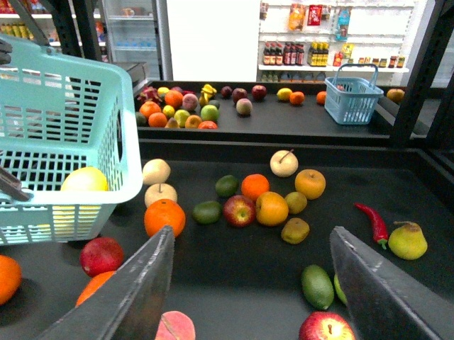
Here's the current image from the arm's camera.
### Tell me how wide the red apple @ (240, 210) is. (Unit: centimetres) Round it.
8 centimetres

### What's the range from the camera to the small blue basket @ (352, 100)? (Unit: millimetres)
1314 millimetres

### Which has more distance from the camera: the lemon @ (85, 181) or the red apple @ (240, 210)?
the red apple

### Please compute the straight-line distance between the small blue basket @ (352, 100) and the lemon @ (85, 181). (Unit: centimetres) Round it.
124 centimetres

